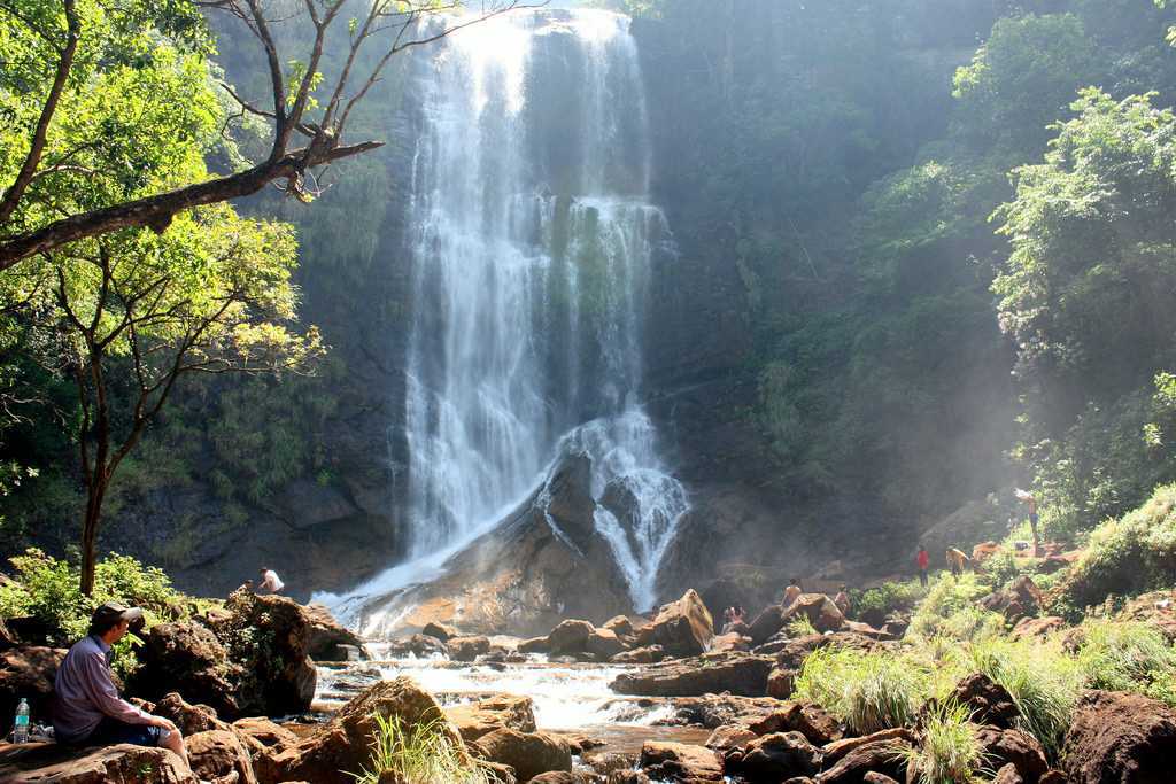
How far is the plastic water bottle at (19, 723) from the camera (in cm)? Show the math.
Opposite edges: (22, 697), (19, 743)
Actual size ≈ 39.2 cm
Size in pixels = √((22 − 19)² + (743 − 697)²) = 46 px
Focal length ≈ 800 px
Distance from the camera = focal length × actual size ÷ size in pixels = 800 × 39.2 ÷ 46 = 681.7 cm
